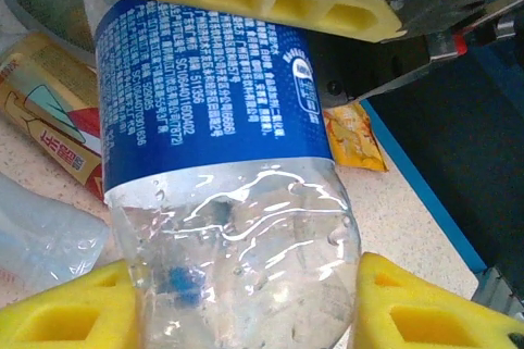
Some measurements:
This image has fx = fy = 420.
Give me the longest visible dimension of the blue label near (201, 87). A rough figure will do.
2 inches
Camera distance of the blue label near (201, 87)? A rough figure will do.
3 inches
Where along the depth axis is the blue-labelled bottle, counting from the camera? A rough figure will do.
3 inches
